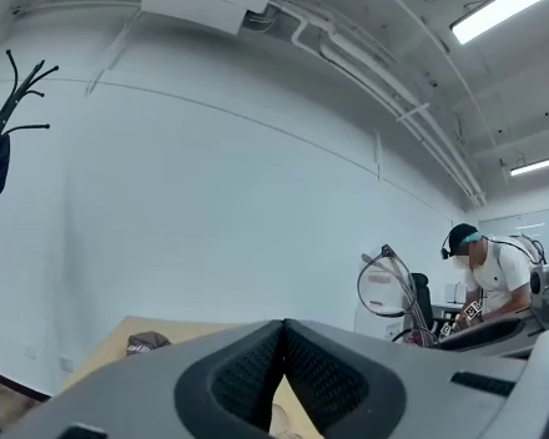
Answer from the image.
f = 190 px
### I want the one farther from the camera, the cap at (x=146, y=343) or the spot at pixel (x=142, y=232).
the spot at pixel (x=142, y=232)

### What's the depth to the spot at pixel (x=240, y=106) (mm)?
~1529 millimetres

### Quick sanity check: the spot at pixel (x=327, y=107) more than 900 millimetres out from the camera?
yes

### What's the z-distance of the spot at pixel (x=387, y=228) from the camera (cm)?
~203.6 centimetres

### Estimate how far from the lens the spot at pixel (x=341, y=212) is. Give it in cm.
~175.0 centimetres

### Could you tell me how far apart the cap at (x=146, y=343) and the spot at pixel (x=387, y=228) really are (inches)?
~93.5 inches

